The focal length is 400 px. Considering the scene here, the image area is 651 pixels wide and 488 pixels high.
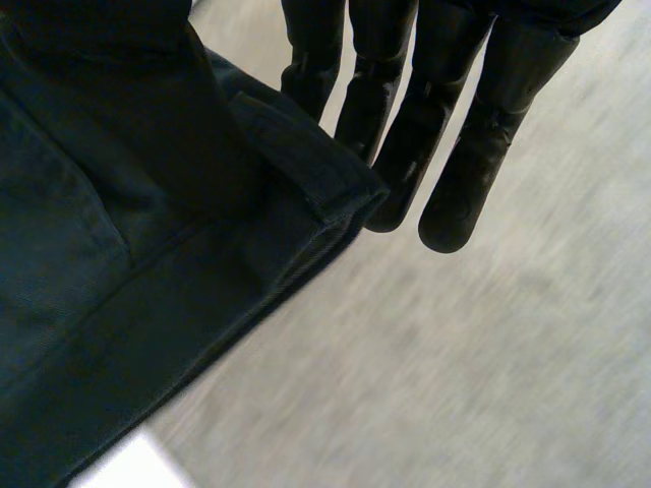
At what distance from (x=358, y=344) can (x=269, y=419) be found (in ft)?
0.59

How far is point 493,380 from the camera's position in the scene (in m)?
0.55

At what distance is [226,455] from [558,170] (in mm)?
671

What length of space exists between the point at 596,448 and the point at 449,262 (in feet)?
0.97

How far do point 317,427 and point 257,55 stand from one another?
696 millimetres

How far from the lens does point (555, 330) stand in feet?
1.80

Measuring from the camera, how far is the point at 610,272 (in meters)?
0.55

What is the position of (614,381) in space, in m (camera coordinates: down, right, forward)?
(0.184, 0.382, 0.517)

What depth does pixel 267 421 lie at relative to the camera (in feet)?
2.01

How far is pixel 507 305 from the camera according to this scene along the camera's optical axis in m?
0.57

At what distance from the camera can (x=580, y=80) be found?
2.054ft

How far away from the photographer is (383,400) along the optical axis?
22.87 inches

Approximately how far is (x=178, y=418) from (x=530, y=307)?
571mm

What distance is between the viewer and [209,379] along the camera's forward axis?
65.5 cm

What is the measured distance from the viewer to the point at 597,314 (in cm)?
54.1

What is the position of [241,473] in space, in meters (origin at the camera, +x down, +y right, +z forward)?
(0.354, -0.122, 0.604)

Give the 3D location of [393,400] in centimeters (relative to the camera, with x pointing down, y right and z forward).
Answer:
(23.1, 10.3, 57.8)

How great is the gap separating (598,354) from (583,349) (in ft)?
0.06
